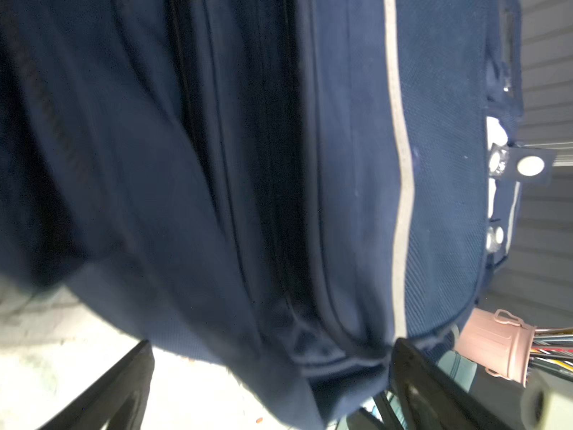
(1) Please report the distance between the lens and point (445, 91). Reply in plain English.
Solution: Its depth is about 12 cm.
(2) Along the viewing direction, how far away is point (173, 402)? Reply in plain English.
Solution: 14 cm or so.
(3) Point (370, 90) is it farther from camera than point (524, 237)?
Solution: No.
